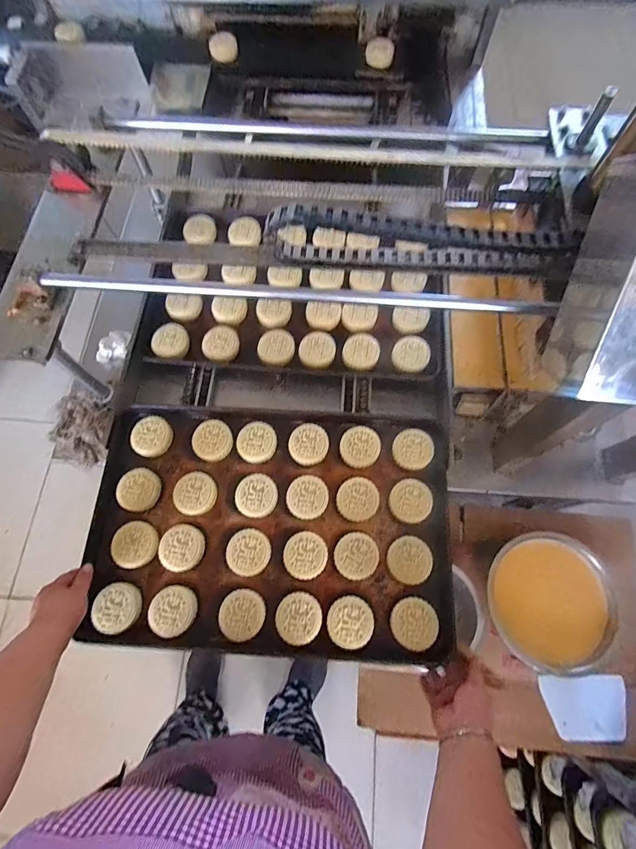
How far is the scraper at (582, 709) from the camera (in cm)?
70.2
